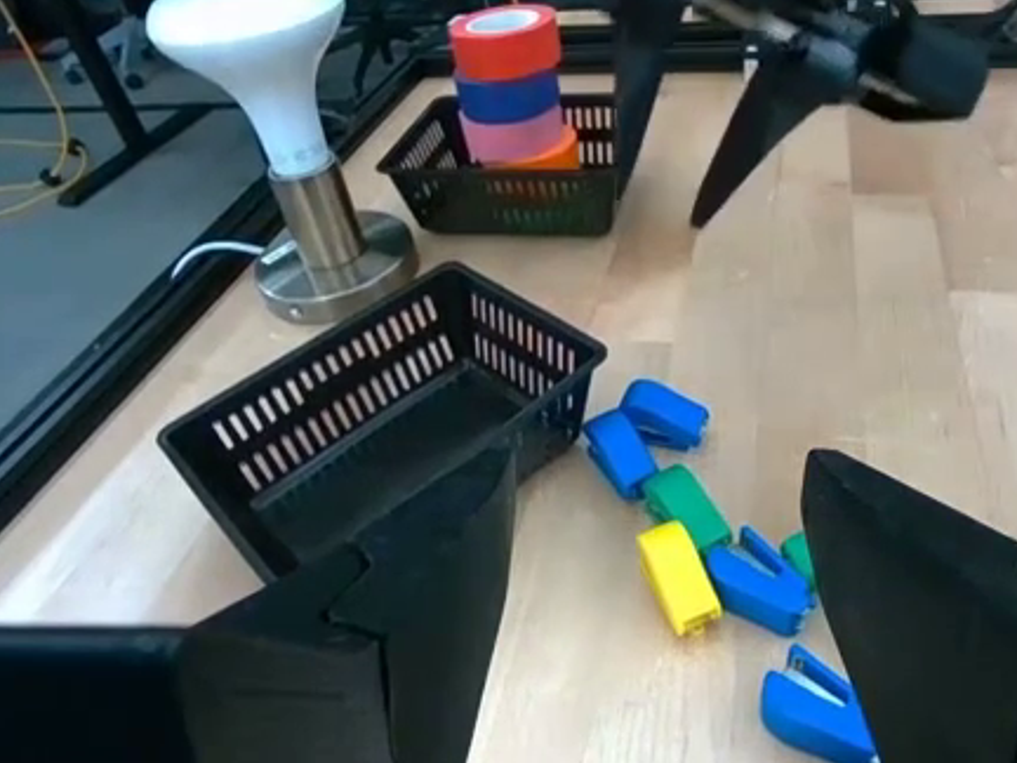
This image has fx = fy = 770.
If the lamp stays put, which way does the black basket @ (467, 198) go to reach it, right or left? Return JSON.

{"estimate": "left"}

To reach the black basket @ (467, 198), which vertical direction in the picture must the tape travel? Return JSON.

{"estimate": "down"}

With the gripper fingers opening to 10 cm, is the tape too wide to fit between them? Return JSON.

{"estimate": false}

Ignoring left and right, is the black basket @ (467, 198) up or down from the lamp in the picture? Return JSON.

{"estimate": "down"}

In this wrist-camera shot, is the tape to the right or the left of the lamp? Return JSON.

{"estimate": "right"}

